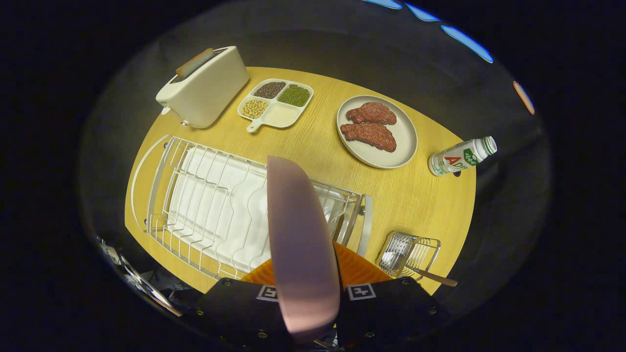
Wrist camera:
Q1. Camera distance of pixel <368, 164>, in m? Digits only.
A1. 0.305

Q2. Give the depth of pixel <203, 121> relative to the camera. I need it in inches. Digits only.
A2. 10.9

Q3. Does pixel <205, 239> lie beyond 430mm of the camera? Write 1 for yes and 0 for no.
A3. 0

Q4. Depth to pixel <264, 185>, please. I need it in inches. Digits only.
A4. 11.4

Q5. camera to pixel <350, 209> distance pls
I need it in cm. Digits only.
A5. 29.3

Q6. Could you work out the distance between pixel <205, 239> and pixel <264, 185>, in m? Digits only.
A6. 0.199

